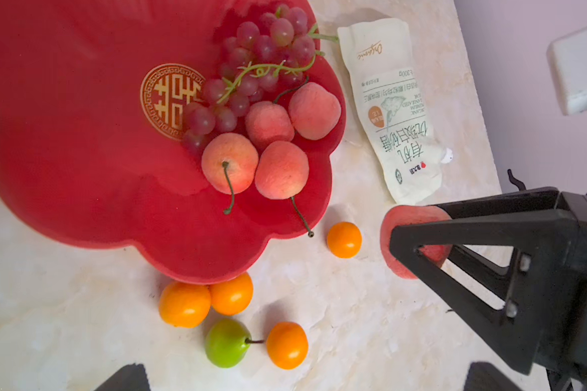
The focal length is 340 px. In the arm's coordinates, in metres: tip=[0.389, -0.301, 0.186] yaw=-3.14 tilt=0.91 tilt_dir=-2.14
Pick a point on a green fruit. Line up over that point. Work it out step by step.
Green fruit: at (226, 342)
Spot straight below the gripper: (155, 331)
Error right in the image: about 0.042 m
Error up in the image: about -0.007 m
Image right, in the arm's axes = (cos(yaw), sin(yaw)) = (cos(-3.14), sin(-3.14)) = (-1.000, -0.002)
Image up, in the arm's axes = (-sin(yaw), cos(yaw)) = (0.002, -1.000)
Move = error right * image right + error up * image up = 0.042 * (-1.000, -0.002) + (-0.007) * (0.002, -1.000) = (-0.042, 0.007) m
Target = tip + move = (0.389, -0.301) + (-0.042, 0.007) = (0.347, -0.294) m
Distance to move = sqrt((-0.042)^2 + 0.007^2) = 0.043 m
Lined up already (within 0.02 m)? 0.043 >= 0.02, so no
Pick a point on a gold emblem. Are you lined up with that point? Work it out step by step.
Gold emblem: at (171, 101)
Spot straight below the gripper: (155, 331)
Error right in the image: about -0.006 m, after correcting for the viewing angle (in raw pixels, the point is right of the landing spot)
Error up in the image: about 0.156 m
Image right, in the arm's axes = (cos(yaw), sin(yaw)) = (cos(-3.14), sin(-3.14)) = (-1.000, -0.002)
Image up, in the arm's axes = (-sin(yaw), cos(yaw)) = (0.002, -1.000)
Move = error right * image right + error up * image up = -0.006 * (-1.000, -0.002) + 0.156 * (0.002, -1.000) = (0.006, -0.156) m
Target = tip + move = (0.389, -0.301) + (0.006, -0.156) = (0.395, -0.457) m
Distance to move = sqrt(0.006^2 + (-0.156)^2) = 0.156 m
Lined up (within 0.02 m)? 0.156 >= 0.02, so no
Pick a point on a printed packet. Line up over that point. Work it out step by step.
Printed packet: at (394, 105)
Spot straight below the gripper: (155, 331)
Error right in the image: about 0.253 m
Error up in the image: about 0.232 m
Image right, in the arm's axes = (cos(yaw), sin(yaw)) = (cos(-3.14), sin(-3.14)) = (-1.000, -0.002)
Image up, in the arm's axes = (-sin(yaw), cos(yaw)) = (0.002, -1.000)
Move = error right * image right + error up * image up = 0.253 * (-1.000, -0.002) + 0.232 * (0.002, -1.000) = (-0.253, -0.233) m
Target = tip + move = (0.389, -0.301) + (-0.253, -0.233) = (0.136, -0.534) m
Distance to move = sqrt((-0.253)^2 + (-0.233)^2) = 0.344 m
Lined up already (within 0.02 m)? 0.344 >= 0.02, so no
